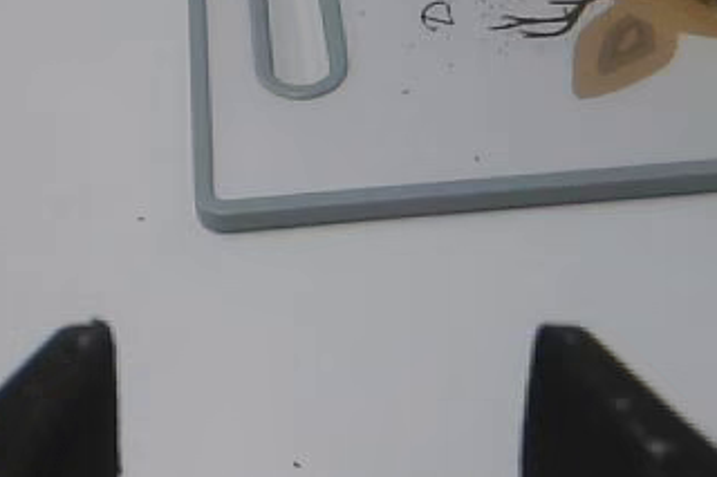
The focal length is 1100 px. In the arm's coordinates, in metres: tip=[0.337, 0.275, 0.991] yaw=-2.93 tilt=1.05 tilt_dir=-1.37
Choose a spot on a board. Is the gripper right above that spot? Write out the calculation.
Board: at (227, 209)
Going straight down, the gripper lands: below the image
Gap right in the image ≈ -0.026 m
Gap up in the image ≈ 0.190 m
Image right, in the arm's axes = (cos(yaw), sin(yaw)) = (cos(-2.93), sin(-2.93)) = (-0.978, -0.210)
Image up, in the arm's axes = (-sin(yaw), cos(yaw)) = (0.210, -0.978)
Move = gap right × image right + gap up × image up = -0.026 × (-0.978, -0.210) + 0.190 × (0.210, -0.978) = (0.065, -0.180) m
New position = tip + move = (0.337, 0.275) + (0.065, -0.180) = (0.402, 0.095) m
Length of the move = √(0.065² + (-0.180)²) = 0.191 m
Lined up (within 0.02 m)? 0.191 ≥ 0.02, so no
